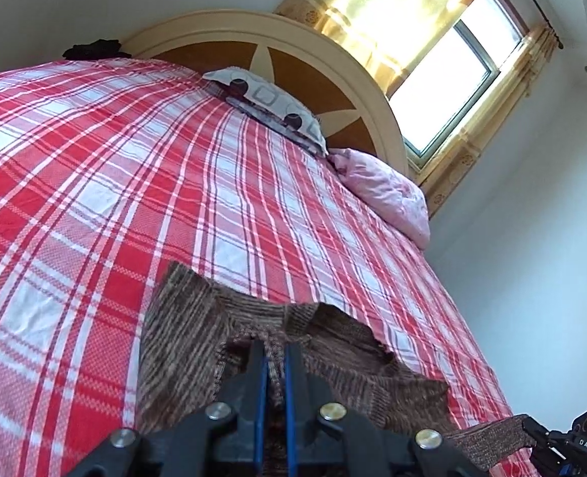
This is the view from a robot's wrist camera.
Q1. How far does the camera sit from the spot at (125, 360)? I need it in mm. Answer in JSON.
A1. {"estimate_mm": 182}

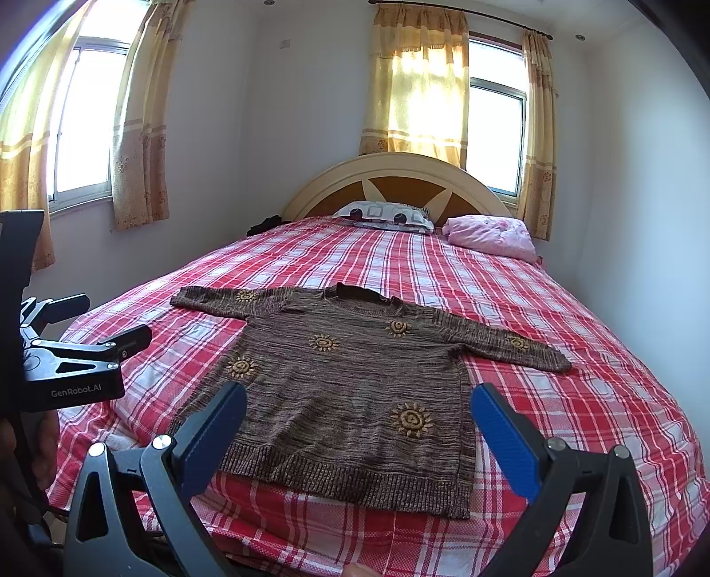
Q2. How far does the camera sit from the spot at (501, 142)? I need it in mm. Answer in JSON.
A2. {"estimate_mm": 1640}

